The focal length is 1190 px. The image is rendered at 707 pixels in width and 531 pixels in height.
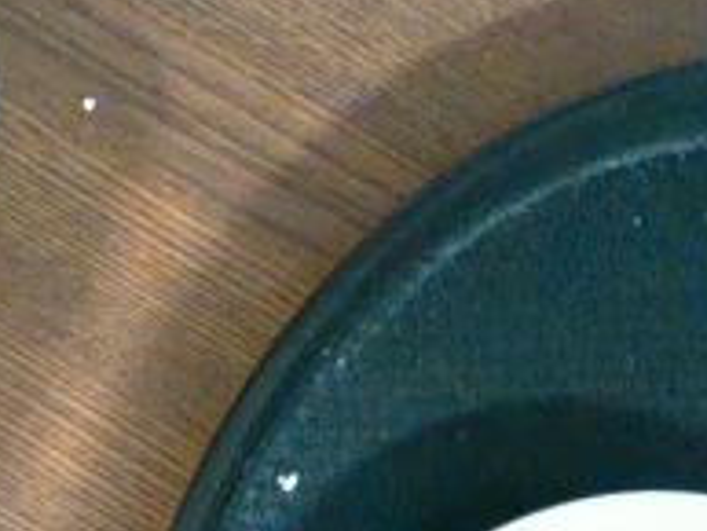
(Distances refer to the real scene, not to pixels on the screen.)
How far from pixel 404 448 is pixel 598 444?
0.163 ft

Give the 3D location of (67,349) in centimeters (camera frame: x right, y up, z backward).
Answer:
(-6.3, -1.8, -25.9)

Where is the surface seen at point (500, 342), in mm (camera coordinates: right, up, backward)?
(33, -19, -295)

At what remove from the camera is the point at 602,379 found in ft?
1.00

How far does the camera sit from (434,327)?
28.9 cm

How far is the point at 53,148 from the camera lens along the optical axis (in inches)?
10.41

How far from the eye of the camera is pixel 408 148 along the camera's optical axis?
29.7 cm

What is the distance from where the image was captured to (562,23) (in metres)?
0.32

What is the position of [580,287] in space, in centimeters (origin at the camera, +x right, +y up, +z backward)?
(5.2, -0.6, -30.5)

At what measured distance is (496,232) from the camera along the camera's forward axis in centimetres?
29.9

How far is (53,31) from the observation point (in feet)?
0.88

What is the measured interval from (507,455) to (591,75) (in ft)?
0.32

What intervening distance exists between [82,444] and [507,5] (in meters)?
0.15

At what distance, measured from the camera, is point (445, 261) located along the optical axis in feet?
0.96

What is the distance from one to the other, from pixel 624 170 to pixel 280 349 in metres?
0.10

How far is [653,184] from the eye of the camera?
31.6 cm
